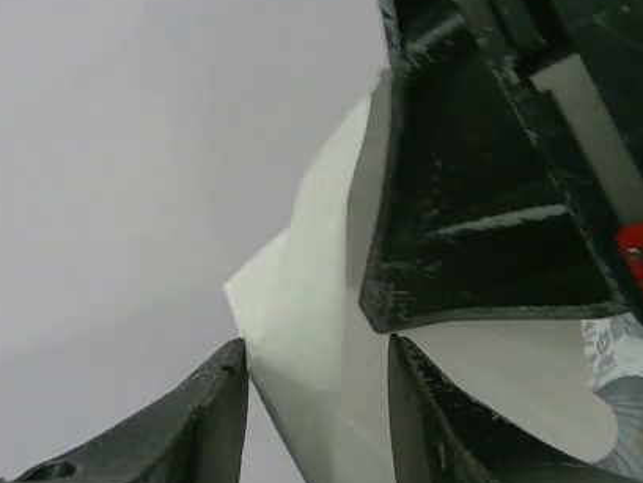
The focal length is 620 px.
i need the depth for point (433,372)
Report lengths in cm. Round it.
Somewhere near 12 centimetres.
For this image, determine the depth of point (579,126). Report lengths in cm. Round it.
9 centimetres or so.
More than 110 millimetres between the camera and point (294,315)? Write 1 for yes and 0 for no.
1
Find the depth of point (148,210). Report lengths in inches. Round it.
About 24 inches.
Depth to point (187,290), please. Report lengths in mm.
About 644 millimetres.
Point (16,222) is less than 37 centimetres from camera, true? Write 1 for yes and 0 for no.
0
